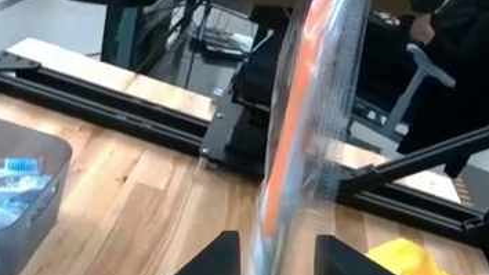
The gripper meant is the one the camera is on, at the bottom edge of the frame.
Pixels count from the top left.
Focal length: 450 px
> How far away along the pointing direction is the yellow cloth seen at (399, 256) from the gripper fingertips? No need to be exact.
About 0.36 meters
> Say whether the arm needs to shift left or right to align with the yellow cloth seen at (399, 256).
Right
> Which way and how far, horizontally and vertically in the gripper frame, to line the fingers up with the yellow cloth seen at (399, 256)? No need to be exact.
Right 0.17 meters, down 0.20 meters
